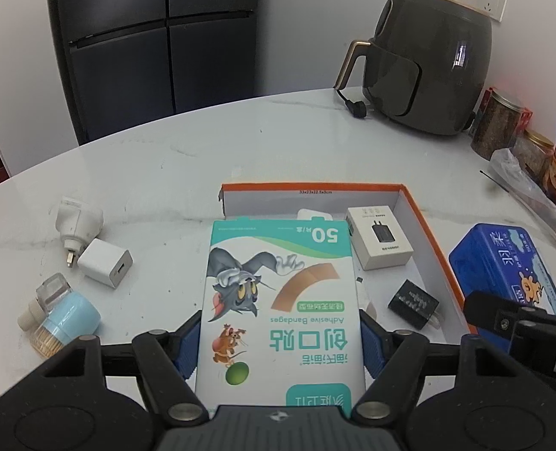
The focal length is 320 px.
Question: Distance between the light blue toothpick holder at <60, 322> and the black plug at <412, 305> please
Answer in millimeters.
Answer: 334 mm

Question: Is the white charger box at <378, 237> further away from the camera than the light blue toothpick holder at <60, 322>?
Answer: yes

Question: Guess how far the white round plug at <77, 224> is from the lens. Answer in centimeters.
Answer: 31.3 cm

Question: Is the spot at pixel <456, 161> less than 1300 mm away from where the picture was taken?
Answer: yes

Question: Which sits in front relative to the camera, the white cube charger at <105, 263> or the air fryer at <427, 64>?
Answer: the white cube charger

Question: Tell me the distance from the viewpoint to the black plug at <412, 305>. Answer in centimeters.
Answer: 29.2 cm

